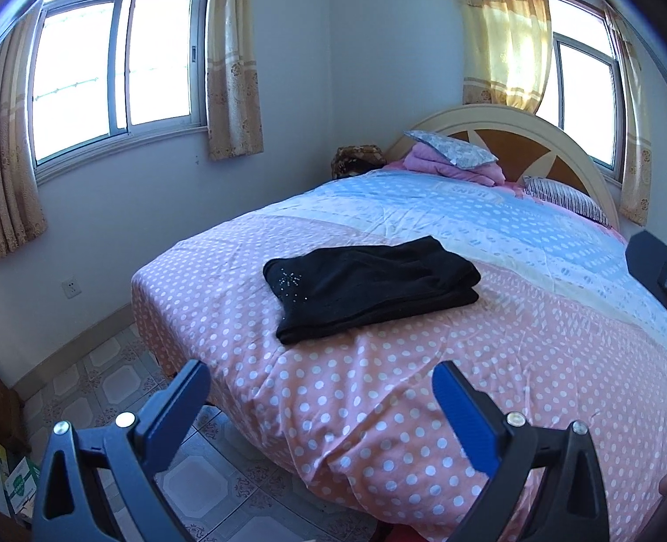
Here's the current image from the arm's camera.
1. Find the distance between the surface at (472, 302) and the camera.
~0.38 metres
2. Compare the depth of the surface at (102, 176) and the surface at (191, 208). Which is farther?
the surface at (191, 208)
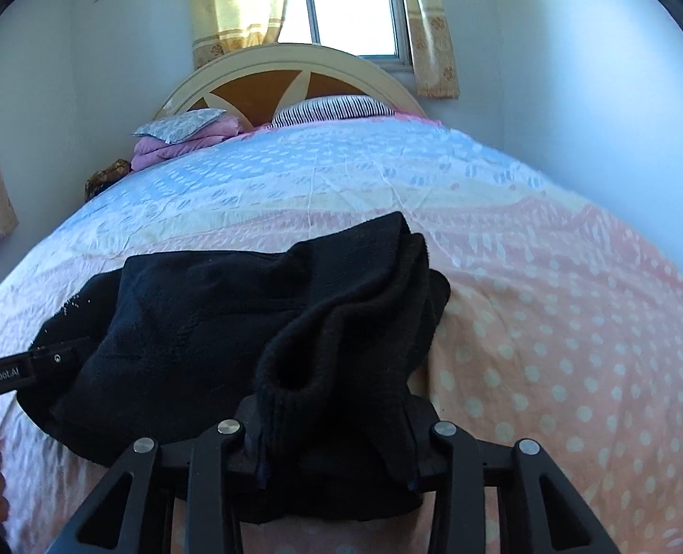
3. Find the distance between the surface at (476, 243) and the camera.
~0.25 metres
4. Compare the depth of the surface at (389, 369) and the surface at (156, 113). Which is farther?
the surface at (156, 113)
